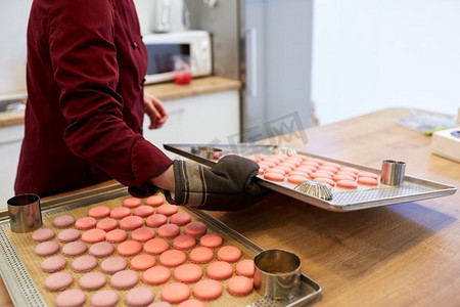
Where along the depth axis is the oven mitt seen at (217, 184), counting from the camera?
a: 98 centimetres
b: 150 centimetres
b
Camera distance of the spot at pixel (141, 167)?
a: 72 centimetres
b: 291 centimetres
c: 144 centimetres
c
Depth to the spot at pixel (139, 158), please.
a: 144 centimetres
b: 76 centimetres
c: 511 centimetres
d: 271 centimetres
a
